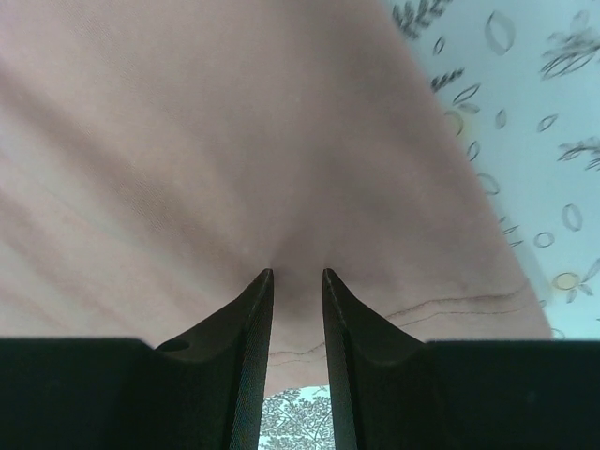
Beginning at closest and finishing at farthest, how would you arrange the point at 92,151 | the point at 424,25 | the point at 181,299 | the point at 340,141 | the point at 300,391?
the point at 424,25 → the point at 340,141 → the point at 92,151 → the point at 181,299 → the point at 300,391

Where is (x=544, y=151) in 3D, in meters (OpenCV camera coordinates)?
(0.075, -0.024, 0.112)

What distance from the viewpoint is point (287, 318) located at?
0.570 feet

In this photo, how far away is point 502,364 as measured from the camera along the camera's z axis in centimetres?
3.3

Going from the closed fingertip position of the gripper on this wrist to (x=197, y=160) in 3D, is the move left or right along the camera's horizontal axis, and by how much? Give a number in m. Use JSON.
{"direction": "left", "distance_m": 0.037}

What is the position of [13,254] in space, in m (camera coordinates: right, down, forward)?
(-0.148, 0.013, 0.187)

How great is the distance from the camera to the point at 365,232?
0.458 ft

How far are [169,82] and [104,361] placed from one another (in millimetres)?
110

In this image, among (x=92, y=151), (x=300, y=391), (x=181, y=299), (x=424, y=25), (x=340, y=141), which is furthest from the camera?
(x=300, y=391)

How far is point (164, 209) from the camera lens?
0.498 feet

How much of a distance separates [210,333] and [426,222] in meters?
0.087

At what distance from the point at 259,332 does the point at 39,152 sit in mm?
121

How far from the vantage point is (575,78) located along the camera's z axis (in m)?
0.100

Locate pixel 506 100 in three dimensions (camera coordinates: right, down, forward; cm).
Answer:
(6.0, -3.7, 10.6)

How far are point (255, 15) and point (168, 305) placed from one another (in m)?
0.142

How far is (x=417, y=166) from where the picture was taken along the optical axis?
4.81 inches

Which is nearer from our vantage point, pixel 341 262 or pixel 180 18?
pixel 180 18

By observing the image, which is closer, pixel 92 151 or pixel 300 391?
pixel 92 151

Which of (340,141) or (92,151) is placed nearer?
(340,141)

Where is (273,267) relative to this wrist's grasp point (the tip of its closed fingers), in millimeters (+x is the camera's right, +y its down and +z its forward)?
(-10, -3, 9)

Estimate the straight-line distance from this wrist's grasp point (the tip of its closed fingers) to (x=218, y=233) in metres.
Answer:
0.037

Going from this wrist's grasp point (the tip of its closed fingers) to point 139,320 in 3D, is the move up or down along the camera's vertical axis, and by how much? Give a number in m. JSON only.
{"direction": "down", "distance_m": 0.031}

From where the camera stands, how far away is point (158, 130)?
132 millimetres

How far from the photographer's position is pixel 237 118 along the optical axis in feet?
0.406

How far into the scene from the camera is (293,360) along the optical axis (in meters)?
0.193

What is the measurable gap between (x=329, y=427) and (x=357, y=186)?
172mm

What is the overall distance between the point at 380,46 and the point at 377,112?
0.062ft
